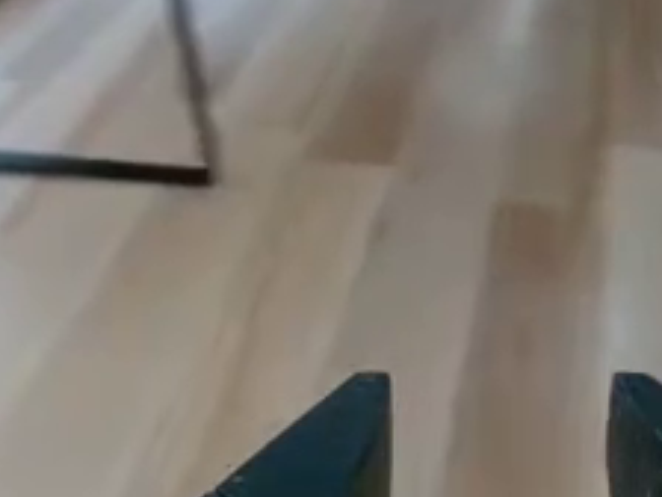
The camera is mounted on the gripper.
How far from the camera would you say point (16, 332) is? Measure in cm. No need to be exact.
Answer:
about 33 centimetres
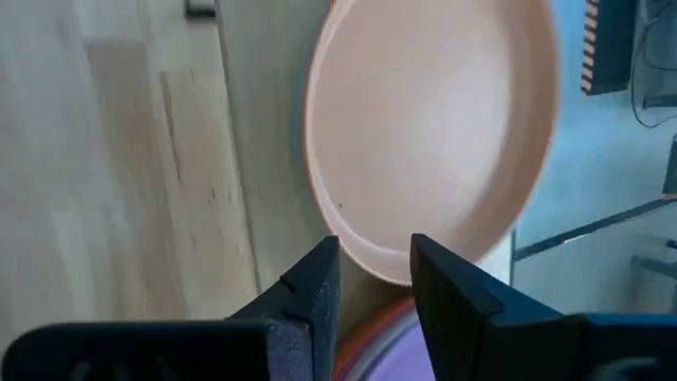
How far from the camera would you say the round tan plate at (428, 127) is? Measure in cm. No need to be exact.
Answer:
about 21 centimetres
